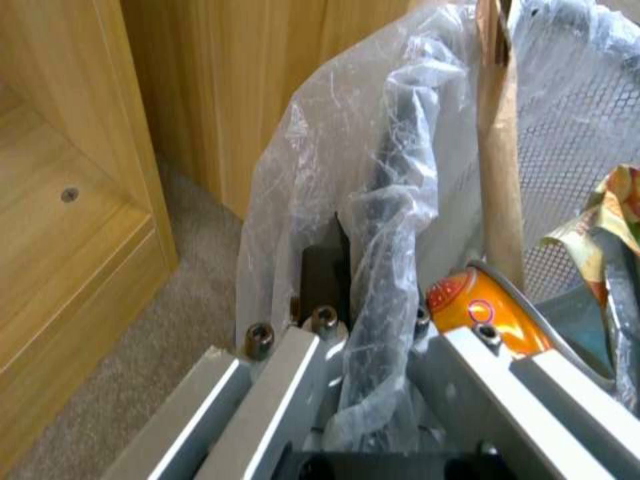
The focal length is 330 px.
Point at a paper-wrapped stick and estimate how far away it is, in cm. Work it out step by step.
Pixel: (500, 167)
Edges: (478, 145), (516, 144)
Size in pixels = sqrt((516 - 478)^2 + (145 - 144)^2) = 38 px
Real size: about 1.7 cm
Depth = focal length * real size / size in pixels = 330 * 1.7 / 38 = 14.8 cm
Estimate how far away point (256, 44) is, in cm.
28.5
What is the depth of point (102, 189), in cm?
33.8
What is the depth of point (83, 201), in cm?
32.7
